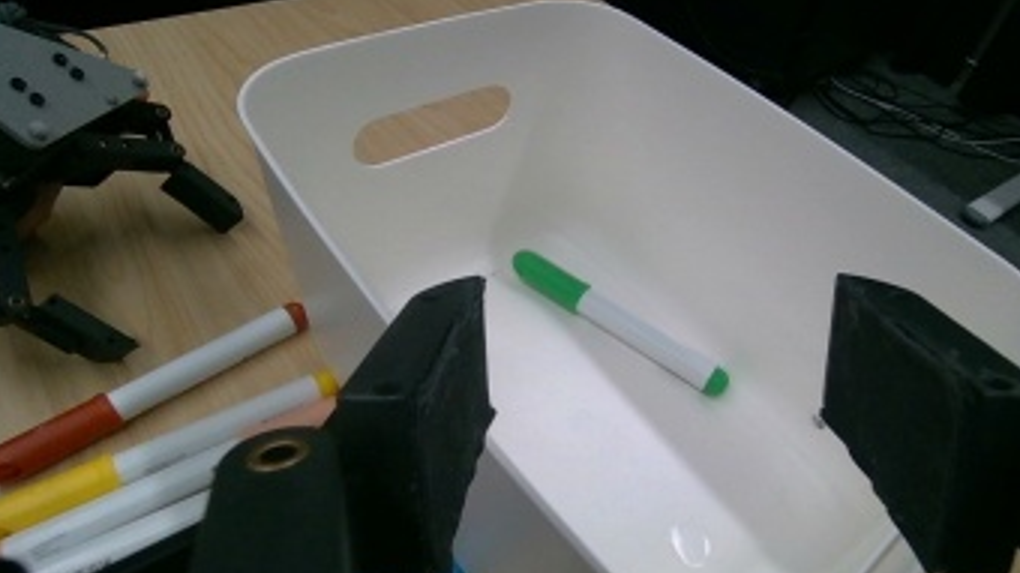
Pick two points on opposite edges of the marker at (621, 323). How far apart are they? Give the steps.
Real span ≈ 13.4 cm
Endpoints: (513, 258), (723, 385)
Span in the image = sqrt((723 - 513)^2 + (385 - 258)^2) = 245 px
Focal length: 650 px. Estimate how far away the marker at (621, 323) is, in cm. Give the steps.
Distance from the camera = focal length * real span / span in the image = 650 * 13.4 / 245 = 35.6 cm
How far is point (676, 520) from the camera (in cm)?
29.4
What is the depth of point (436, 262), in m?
0.36
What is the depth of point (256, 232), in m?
0.38
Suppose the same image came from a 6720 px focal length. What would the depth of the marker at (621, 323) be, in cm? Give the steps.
Distance from the camera = focal length * real span / span in the image = 6720 * 13.4 / 245 = 367.5 cm
